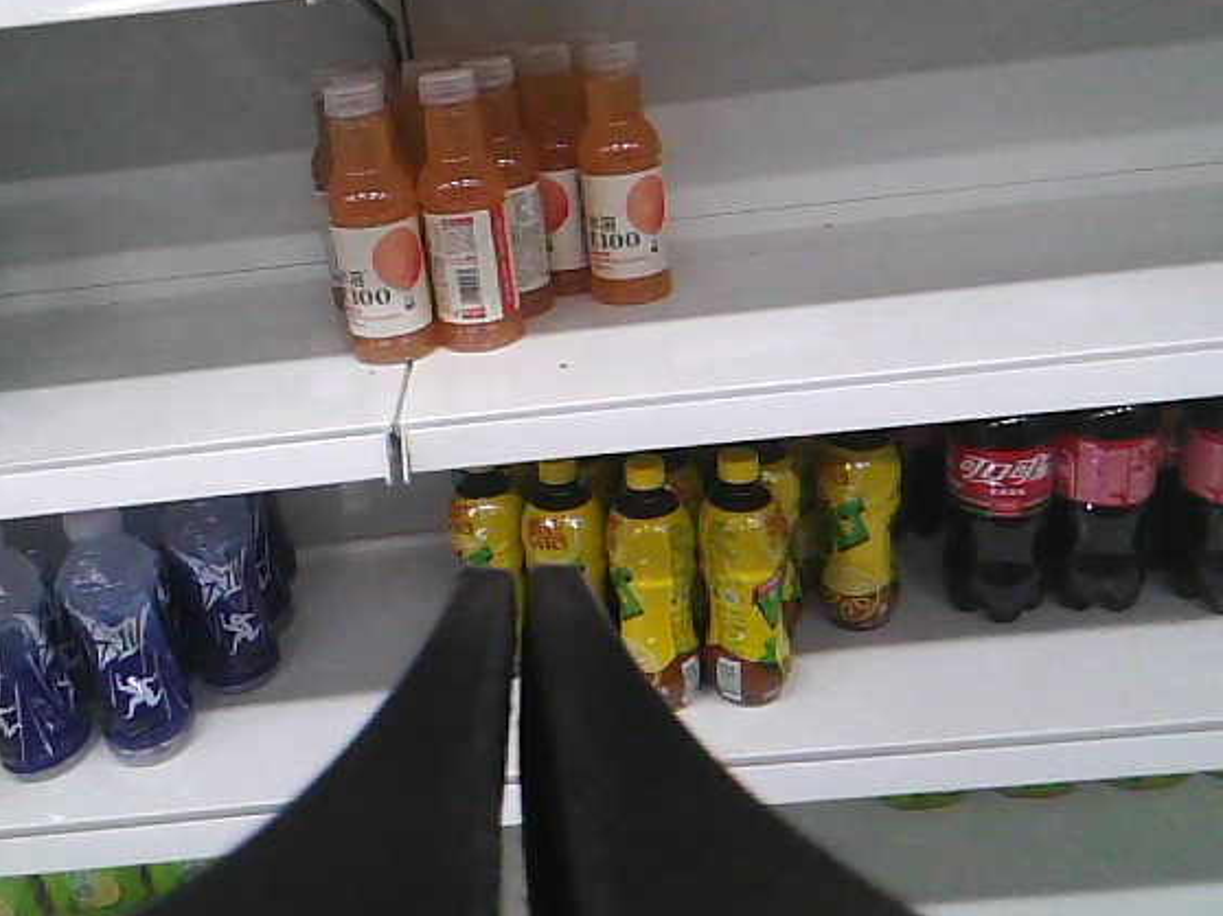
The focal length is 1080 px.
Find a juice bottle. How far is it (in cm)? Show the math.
Pixel: (621, 152)
Edge pixels: (609, 45), (634, 302)
Size in pixels = √((634 − 609)² + (302 − 45)²) = 258 px
Physical size ≈ 19.4 cm
Distance = focal length × physical size / size in pixels = 1080 × 19.4 / 258 = 81.2 cm
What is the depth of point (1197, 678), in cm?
82.1
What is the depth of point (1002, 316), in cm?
74.2
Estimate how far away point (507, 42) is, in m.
0.952
